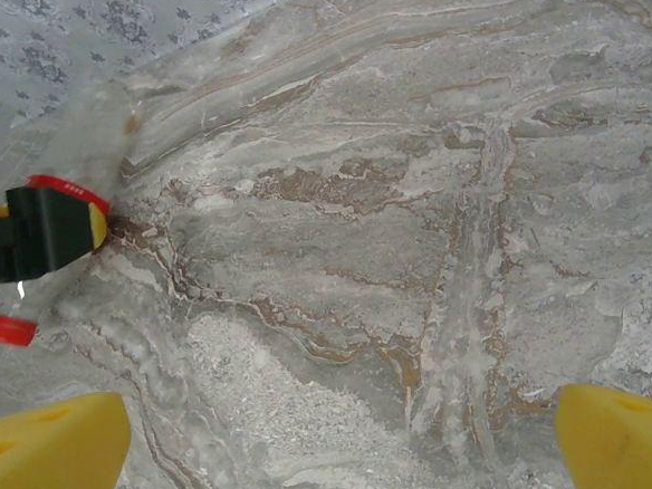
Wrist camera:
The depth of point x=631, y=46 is 25.8 cm.
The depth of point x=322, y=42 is 37.0 cm.
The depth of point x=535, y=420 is 20.7 cm.
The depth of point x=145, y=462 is 28.5 cm.
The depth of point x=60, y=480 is 7.4 cm.
